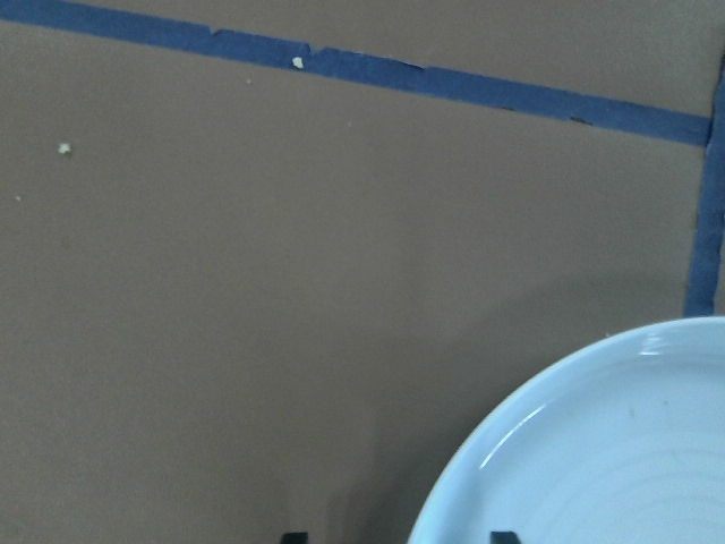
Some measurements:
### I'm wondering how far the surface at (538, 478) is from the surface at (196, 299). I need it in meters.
Straight line: 0.117 meters.

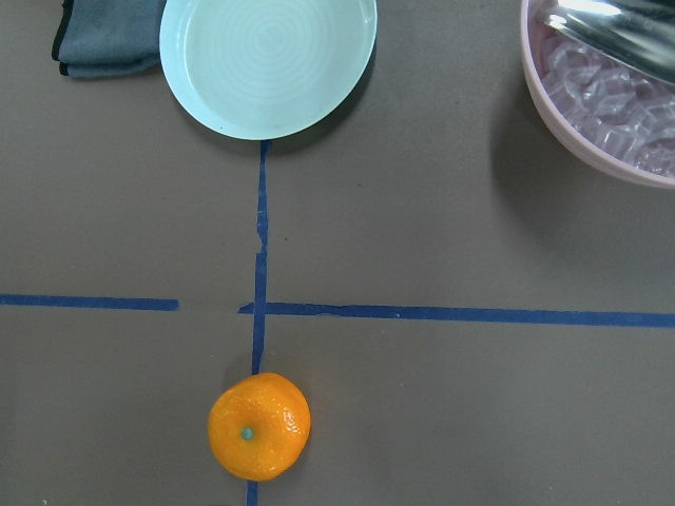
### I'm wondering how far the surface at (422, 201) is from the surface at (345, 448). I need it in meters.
Straight line: 0.203 meters.

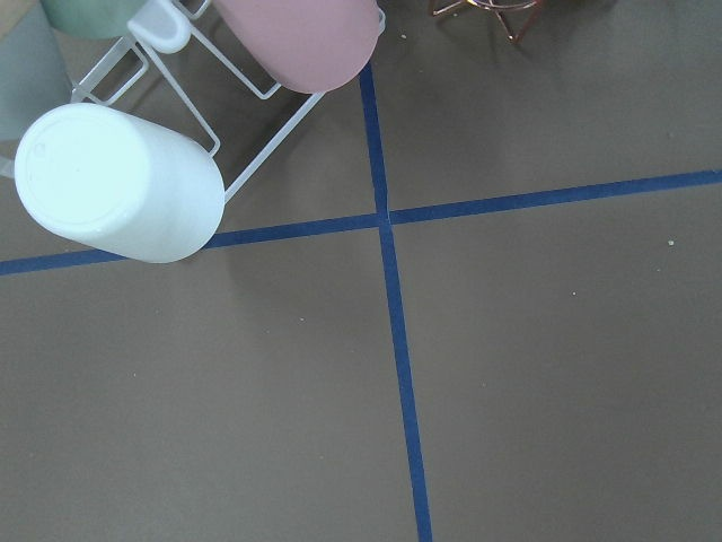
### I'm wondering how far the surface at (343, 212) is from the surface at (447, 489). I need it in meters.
Straight line: 0.208 meters.

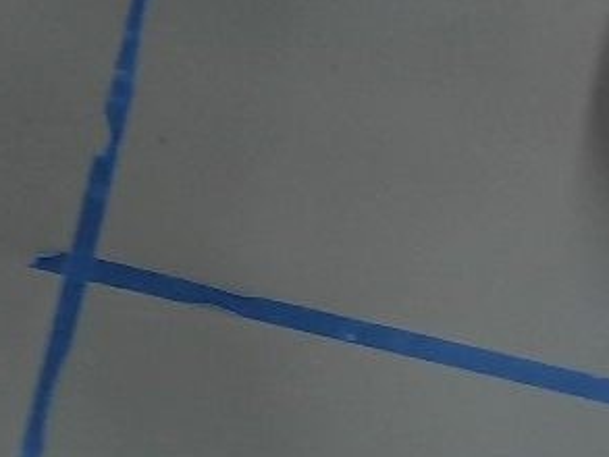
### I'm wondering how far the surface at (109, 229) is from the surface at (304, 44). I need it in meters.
Straight line: 0.108 meters.

